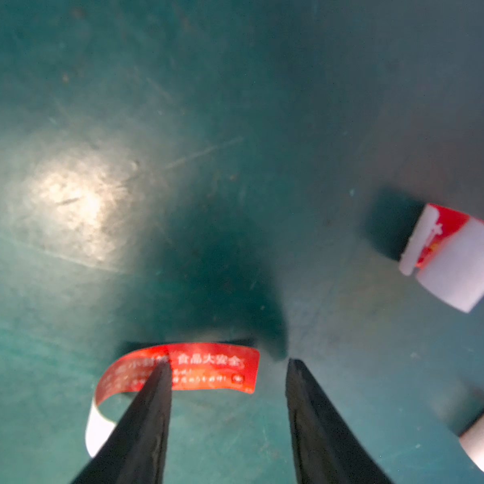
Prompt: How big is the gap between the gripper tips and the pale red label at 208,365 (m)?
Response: 0.009 m

